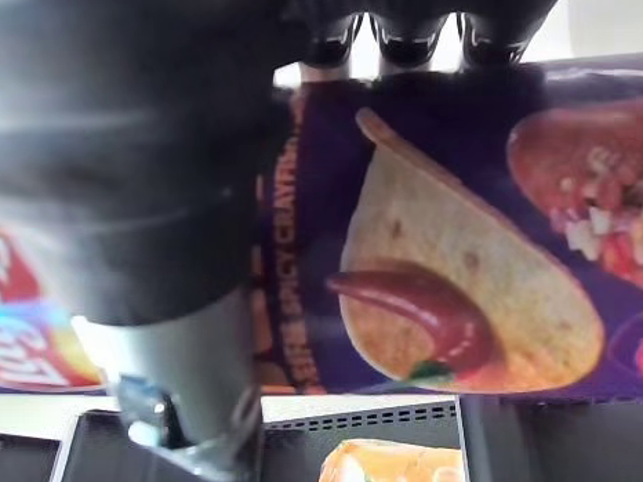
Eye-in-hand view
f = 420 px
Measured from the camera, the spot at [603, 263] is 2.8 inches away.
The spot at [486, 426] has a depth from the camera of 9.8 inches.
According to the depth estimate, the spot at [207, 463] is 3.0 inches from the camera.
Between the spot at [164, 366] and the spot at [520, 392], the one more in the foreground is the spot at [164, 366].
